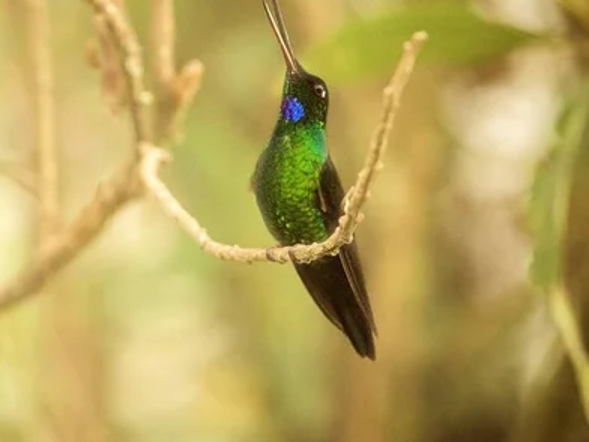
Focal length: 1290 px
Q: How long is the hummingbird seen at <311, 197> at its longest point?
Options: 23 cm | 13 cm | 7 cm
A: 13 cm
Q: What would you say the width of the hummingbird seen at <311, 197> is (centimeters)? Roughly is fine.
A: 3 cm
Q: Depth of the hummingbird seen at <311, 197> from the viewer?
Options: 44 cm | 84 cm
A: 44 cm
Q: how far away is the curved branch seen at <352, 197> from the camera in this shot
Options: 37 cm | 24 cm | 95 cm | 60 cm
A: 37 cm
